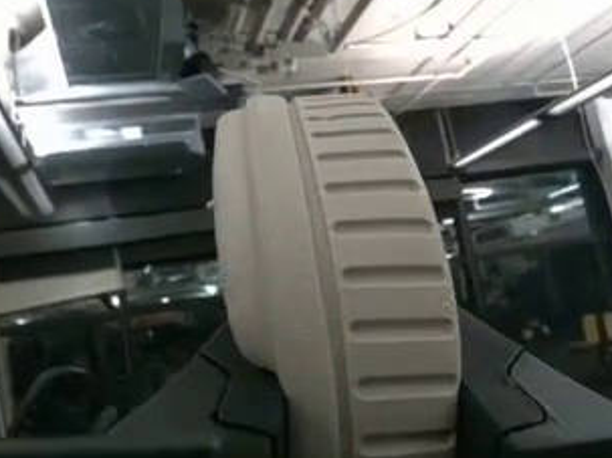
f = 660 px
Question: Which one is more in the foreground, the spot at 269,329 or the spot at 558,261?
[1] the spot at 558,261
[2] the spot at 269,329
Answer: 2

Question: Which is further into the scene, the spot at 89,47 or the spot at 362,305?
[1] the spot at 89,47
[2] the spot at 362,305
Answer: 1

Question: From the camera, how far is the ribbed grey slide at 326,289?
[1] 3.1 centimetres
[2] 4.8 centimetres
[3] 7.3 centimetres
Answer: 3

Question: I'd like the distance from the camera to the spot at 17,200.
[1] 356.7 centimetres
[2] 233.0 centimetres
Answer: 1

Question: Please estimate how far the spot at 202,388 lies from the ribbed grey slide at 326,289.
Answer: 1.7 centimetres.

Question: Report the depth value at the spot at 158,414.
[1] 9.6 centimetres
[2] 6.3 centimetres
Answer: 2

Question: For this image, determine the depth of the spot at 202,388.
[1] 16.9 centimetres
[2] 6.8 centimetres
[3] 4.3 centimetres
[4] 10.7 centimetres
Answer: 2

